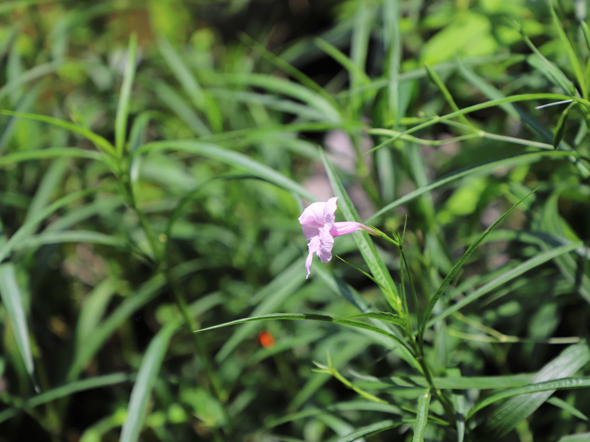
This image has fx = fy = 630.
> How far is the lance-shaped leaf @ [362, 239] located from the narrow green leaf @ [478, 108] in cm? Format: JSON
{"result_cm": 7.1}
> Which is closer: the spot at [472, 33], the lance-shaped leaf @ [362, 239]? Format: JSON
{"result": "lance-shaped leaf @ [362, 239]"}
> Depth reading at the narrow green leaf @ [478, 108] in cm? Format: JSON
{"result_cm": 25.2}
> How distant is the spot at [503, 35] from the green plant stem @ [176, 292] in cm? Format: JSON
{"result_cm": 26.3}
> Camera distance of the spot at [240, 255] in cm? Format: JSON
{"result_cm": 44.4}
